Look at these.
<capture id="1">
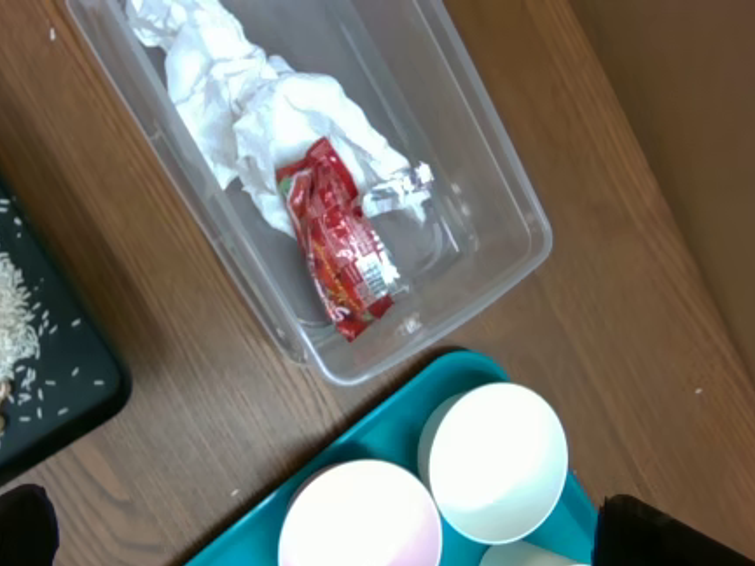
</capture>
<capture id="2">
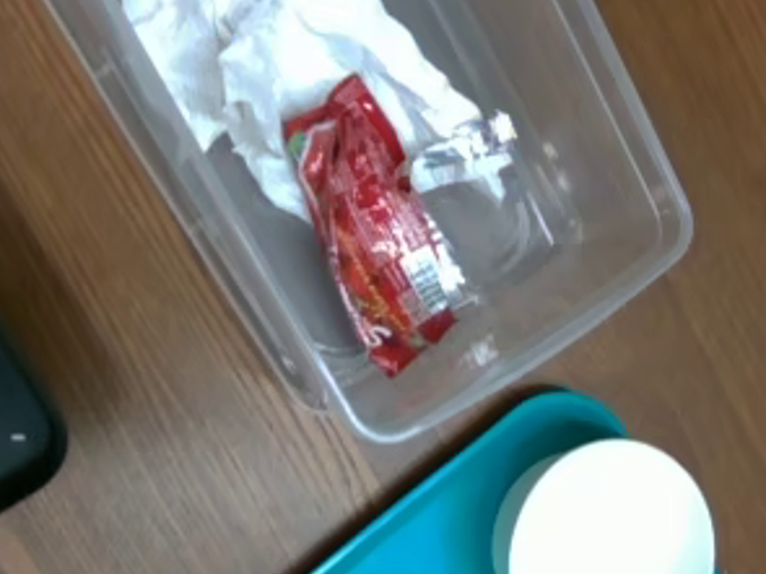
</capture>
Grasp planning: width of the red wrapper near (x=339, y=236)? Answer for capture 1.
5.2 cm.

